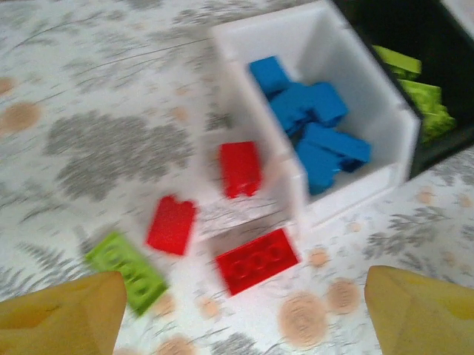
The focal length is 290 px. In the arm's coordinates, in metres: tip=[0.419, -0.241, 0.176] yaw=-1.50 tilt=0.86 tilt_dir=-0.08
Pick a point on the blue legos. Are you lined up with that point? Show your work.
Blue legos: pixel (318, 133)
Spot straight below the gripper: (212, 292)
Offset right in the picture ~ 0.091 m
Offset up in the picture ~ 0.135 m
Picture right, in the arm's axes = (cos(yaw), sin(yaw)) = (cos(-1.50), sin(-1.50)) = (0.071, -0.997)
Picture up, in the arm's axes = (-sin(yaw), cos(yaw)) = (0.997, 0.071)
Move = offset right * picture right + offset up * picture up = 0.091 * (0.071, -0.997) + 0.135 * (0.997, 0.071) = (0.141, -0.081) m
New position = tip + move = (0.419, -0.241) + (0.141, -0.081) = (0.560, -0.322) m
Length of the move = sqrt(0.141**2 + (-0.081)**2) = 0.163 m
Lined up (within 0.02 m)? 0.163 >= 0.02, so no
